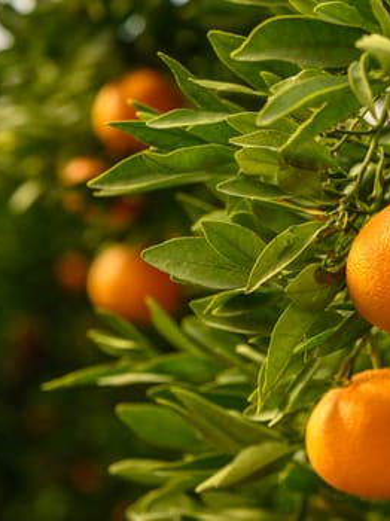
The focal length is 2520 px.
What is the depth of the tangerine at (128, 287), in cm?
166.3
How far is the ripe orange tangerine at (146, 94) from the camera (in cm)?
159.7
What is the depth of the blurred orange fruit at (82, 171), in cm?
166.7
